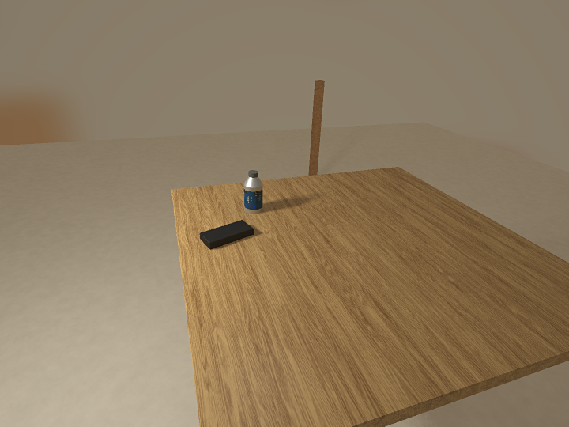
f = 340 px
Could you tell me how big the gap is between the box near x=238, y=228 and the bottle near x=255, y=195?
8 cm
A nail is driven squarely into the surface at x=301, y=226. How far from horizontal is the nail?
90 degrees
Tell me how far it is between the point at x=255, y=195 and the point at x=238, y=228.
14 cm
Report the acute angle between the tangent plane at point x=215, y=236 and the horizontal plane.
1 degree
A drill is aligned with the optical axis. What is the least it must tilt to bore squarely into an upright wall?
28 degrees
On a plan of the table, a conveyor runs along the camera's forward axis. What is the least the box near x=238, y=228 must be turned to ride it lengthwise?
52 degrees
